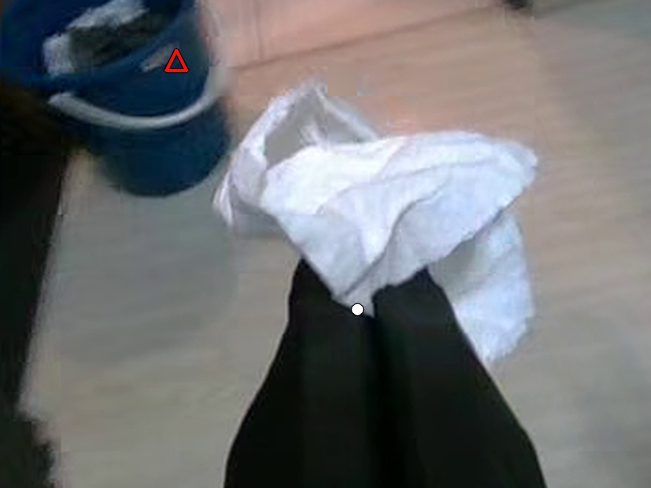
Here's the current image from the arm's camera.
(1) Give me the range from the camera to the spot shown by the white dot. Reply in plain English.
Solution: The spot shown by the white dot appears at a camera distance of 3.1 inches.
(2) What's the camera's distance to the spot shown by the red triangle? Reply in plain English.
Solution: The camera is separated from the spot shown by the red triangle by 37.5 inches.
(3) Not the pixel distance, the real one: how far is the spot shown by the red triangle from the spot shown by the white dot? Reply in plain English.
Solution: Straight-line distance, the spot shown by the red triangle to the spot shown by the white dot: 36.5 inches.
